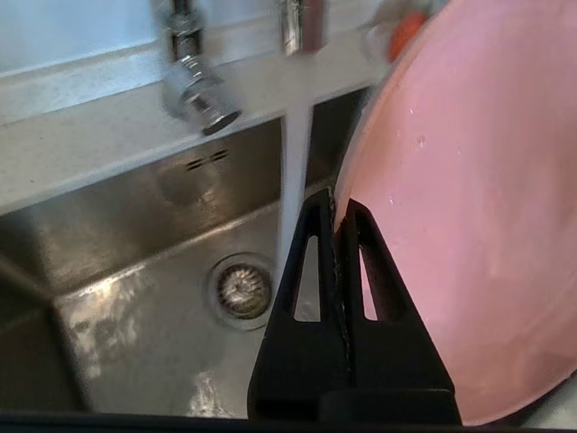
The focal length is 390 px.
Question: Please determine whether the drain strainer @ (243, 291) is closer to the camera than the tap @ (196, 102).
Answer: no

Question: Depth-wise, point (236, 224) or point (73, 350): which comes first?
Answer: point (73, 350)

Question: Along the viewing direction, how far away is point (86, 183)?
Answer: approximately 15.7 in

